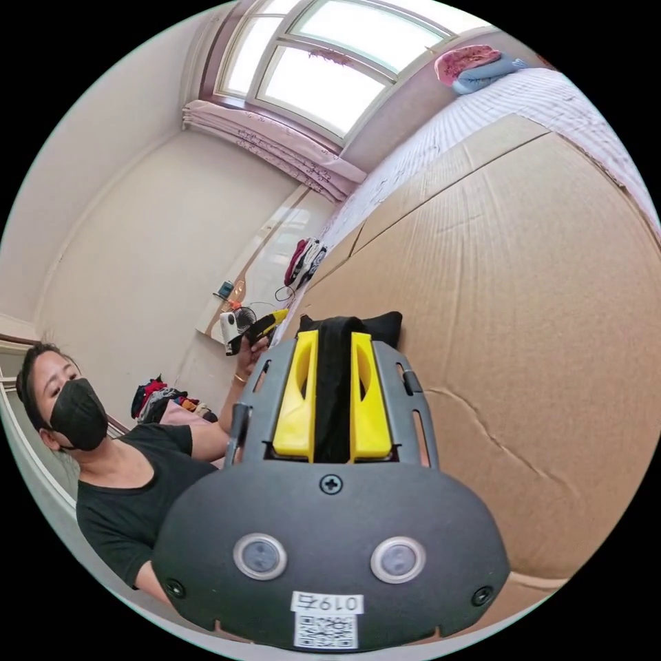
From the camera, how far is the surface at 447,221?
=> 16.5 inches
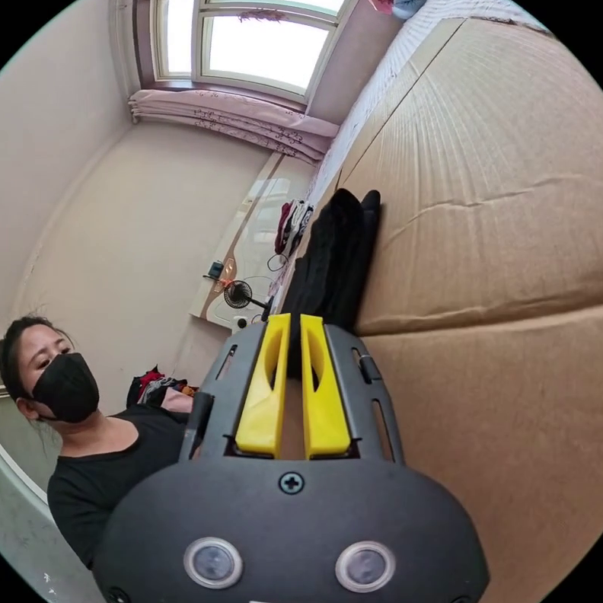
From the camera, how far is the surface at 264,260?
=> 121.1 inches
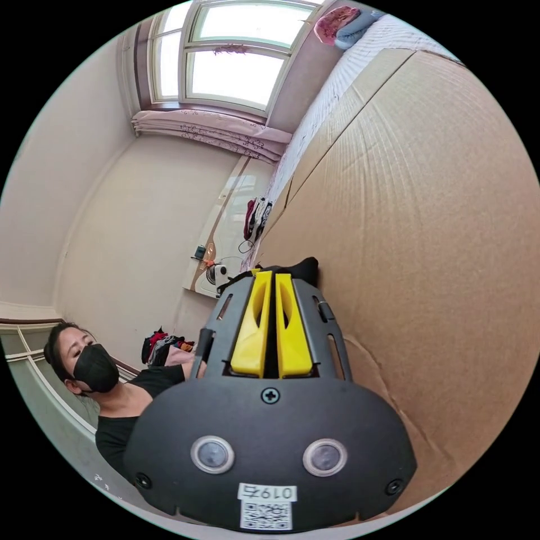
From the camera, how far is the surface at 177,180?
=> 116.7 inches
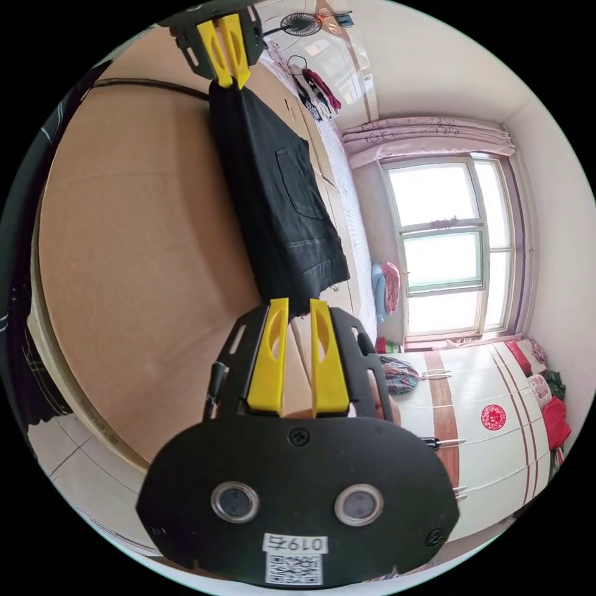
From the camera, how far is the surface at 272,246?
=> 13.1 inches
